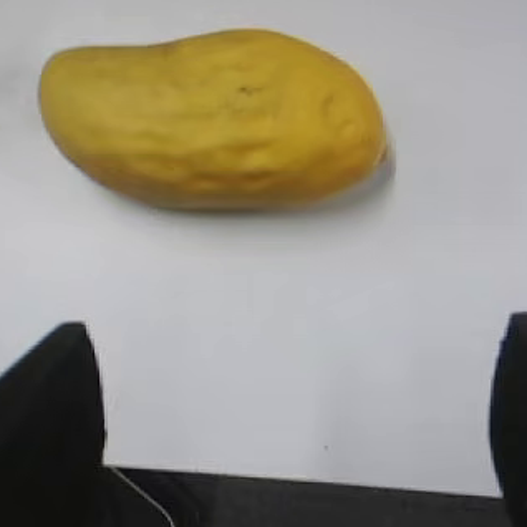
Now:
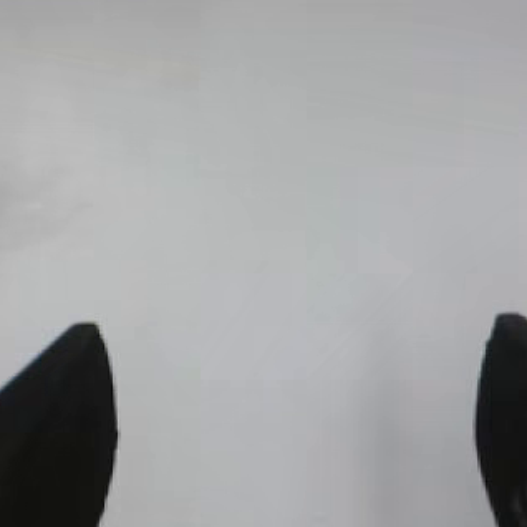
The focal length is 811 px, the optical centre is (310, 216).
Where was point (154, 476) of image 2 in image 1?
[149, 384]
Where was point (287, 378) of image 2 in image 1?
[300, 297]
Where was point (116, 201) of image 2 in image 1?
hidden
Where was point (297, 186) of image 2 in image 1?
hidden
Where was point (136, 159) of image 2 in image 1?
hidden
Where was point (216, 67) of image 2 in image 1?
out of view
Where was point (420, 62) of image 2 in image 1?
out of view
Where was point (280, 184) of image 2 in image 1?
hidden
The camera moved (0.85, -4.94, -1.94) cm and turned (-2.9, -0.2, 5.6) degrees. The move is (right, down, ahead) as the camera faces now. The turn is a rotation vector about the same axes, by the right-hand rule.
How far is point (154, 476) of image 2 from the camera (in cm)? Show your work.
In image 1: (149, 384)
Lens distortion: small
Corrected for the turn = (149, 384) rotated by (2.9, 0.2, -5.6) degrees = (168, 356)
Parallax in y = 356 − 476 = -120 px
Pixels from centre = 356 − 216 = 140 px
Depth = (focal length × move down − pixels from centre × move ahead) / parallax = (811 × (-4.94) − 140 × (-1.94)) / (-120) = (-4006.34 − (-271.6)) / (-120) = -3734.74 / (-120) = 31.1 cm
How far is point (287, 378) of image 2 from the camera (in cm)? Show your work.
In image 1: (300, 297)
Lens distortion: small
Corrected for the turn = (300, 297) rotated by (2.9, 0.2, -5.6) degrees = (309, 256)
Parallax in y = 256 − 378 = -122 px
Pixels from centre = 256 − 216 = 40 px
Depth = (focal length × move down − pixels from centre × move ahead) / parallax = (811 × (-4.94) − 40 × (-1.94)) / (-122) = (-4006.34 − (-77.6)) / (-122) = -3928.74 / (-122) = 32.2 cm
